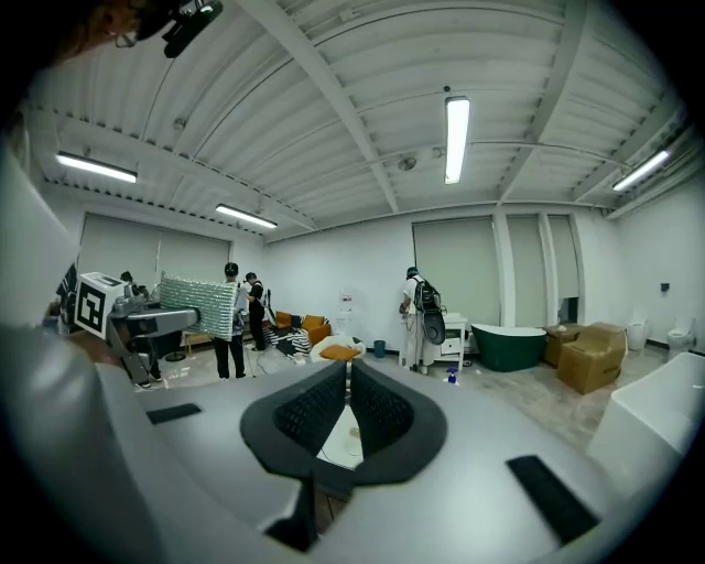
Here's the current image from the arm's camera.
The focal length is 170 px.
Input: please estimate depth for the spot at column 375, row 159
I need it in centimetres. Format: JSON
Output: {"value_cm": 163.3}
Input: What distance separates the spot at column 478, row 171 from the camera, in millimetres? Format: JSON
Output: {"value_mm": 1815}
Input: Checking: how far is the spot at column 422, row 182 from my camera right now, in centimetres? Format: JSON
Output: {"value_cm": 227.9}
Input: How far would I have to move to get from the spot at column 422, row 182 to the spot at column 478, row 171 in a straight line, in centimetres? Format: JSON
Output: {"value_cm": 87.7}
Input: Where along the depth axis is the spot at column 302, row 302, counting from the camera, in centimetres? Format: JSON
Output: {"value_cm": 393.5}
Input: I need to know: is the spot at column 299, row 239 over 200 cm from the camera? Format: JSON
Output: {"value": true}
